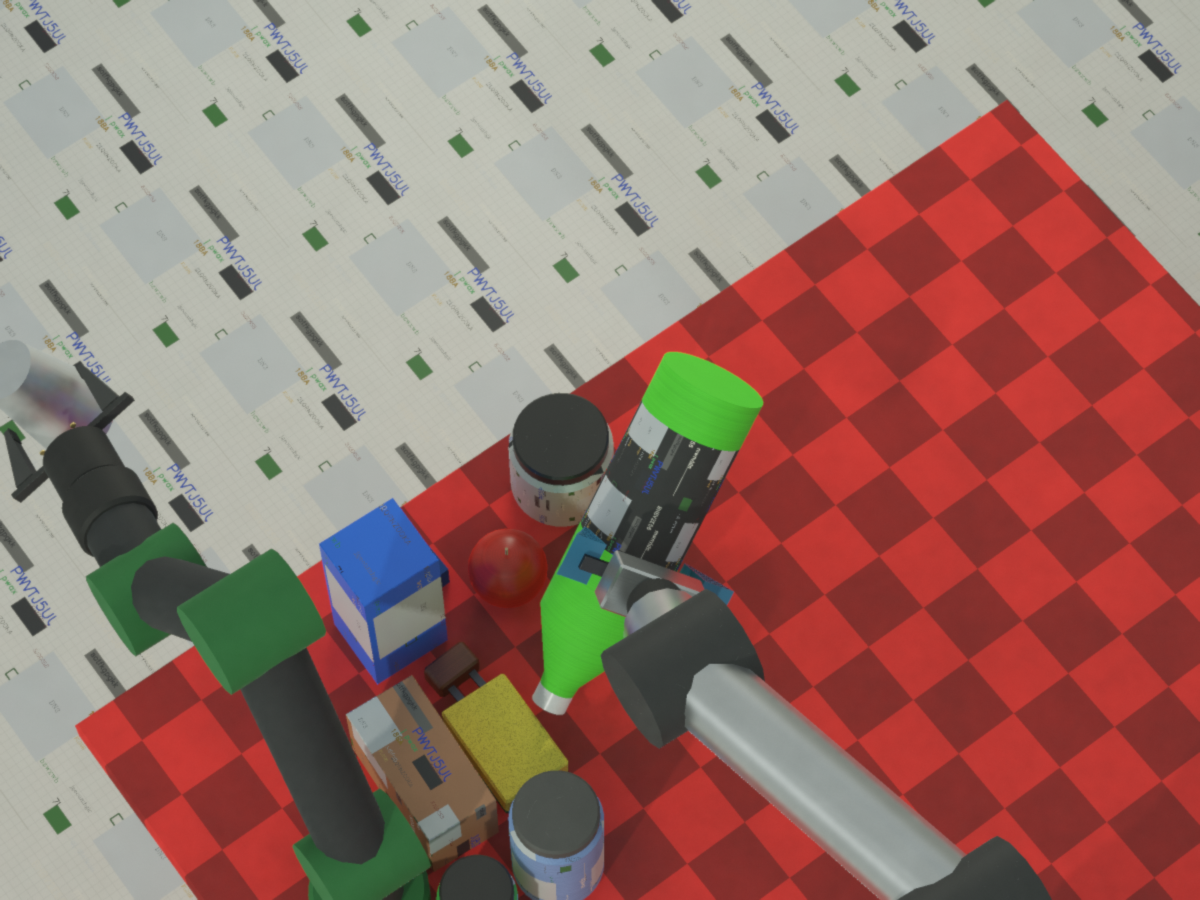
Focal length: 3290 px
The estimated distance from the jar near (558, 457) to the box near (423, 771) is 1 foot.
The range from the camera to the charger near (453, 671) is 9 feet.
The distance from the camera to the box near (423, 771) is 9 feet.
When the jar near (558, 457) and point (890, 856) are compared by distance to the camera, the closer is point (890, 856).
